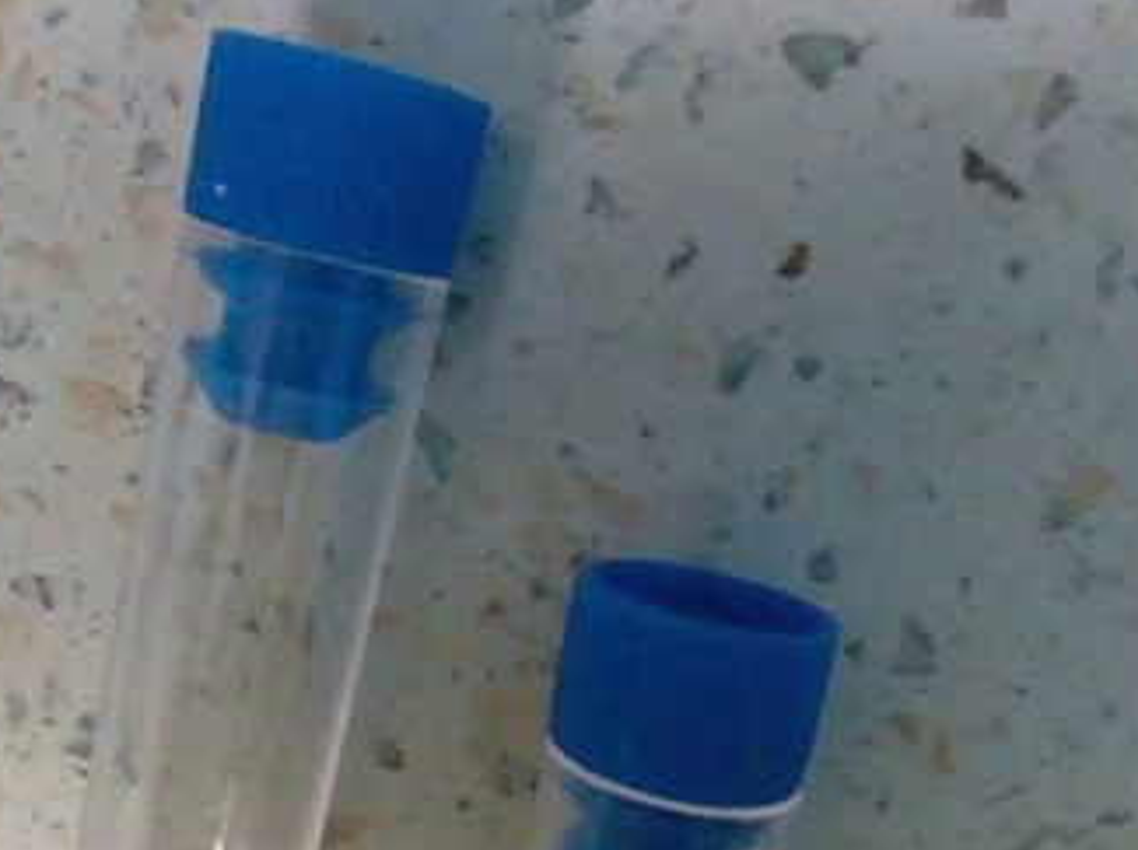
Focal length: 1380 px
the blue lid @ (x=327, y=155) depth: 2.8 inches.
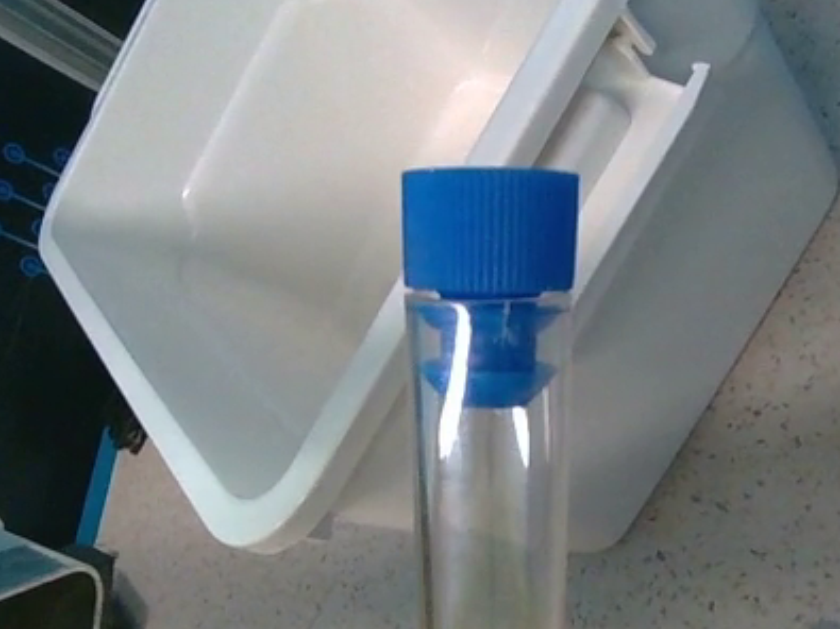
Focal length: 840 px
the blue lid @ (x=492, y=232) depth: 2.7 inches.
